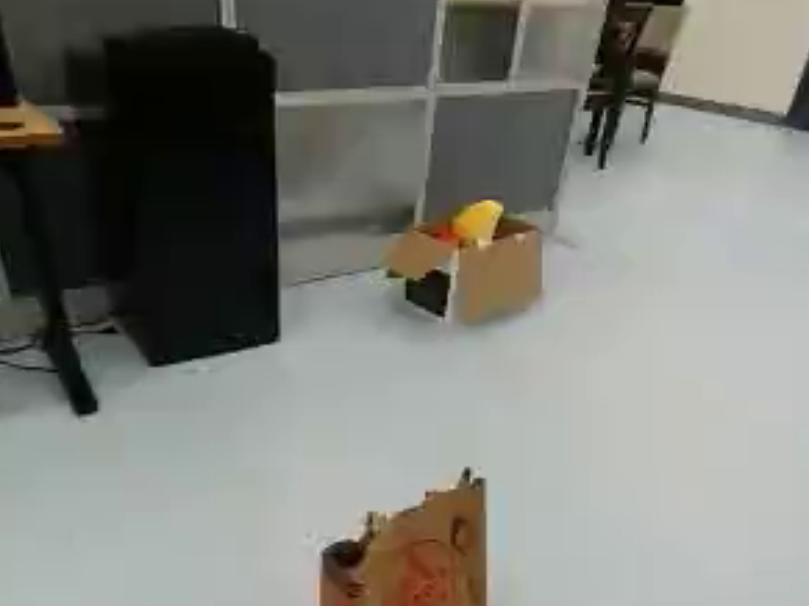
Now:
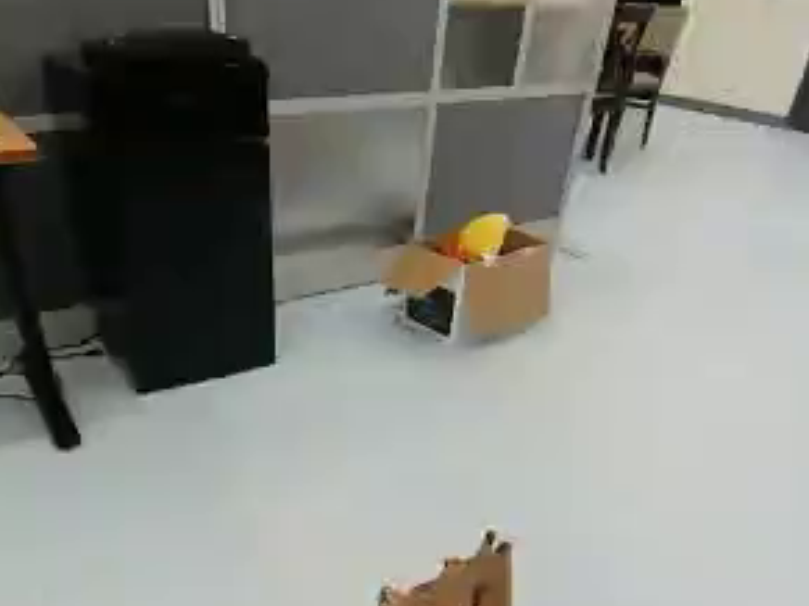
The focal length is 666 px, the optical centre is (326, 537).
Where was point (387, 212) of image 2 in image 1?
[388, 201]
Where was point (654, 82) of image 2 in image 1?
[654, 79]
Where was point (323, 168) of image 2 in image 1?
[327, 157]
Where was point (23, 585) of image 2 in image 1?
[48, 531]
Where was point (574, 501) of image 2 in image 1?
[555, 465]
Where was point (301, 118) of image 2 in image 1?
[305, 109]
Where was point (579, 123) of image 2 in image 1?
[574, 118]
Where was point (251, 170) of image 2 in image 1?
[258, 157]
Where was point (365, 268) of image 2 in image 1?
[367, 254]
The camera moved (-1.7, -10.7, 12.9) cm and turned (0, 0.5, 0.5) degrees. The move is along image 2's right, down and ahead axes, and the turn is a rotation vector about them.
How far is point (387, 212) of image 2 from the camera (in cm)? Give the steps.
Same point in image 1: (388, 201)
Lens distortion: small
Without the rotation = (388, 201) rotated by (0, -0.5, -0.5) degrees = (379, 201)
Parallax in y = 201 - 212 = -11 px
Pixels from centre = 201 - 537 = -336 px
Depth = (focal length * move down - pixels from centre * move ahead) / parallax = (666 * (-10.7) - (-336) * 12.9) / (-11) = (-7126.2 - (-4334.4)) / (-11) = -2791.8 / (-11) = 253.8 cm
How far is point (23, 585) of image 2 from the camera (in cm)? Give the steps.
Same point in image 1: (48, 531)
Lens distortion: small
Without the rotation = (48, 531) rotated by (0, -0.5, -0.5) degrees = (41, 533)
Parallax in y = 533 - 585 = -52 px
Pixels from centre = 533 - 537 = -4 px
Depth = (focal length * move down - pixels from centre * move ahead) / parallax = (666 * (-10.7) - (-4) * 12.9) / (-52) = (-7126.2 - (-51.6)) / (-52) = -7074.6 / (-52) = 136.1 cm
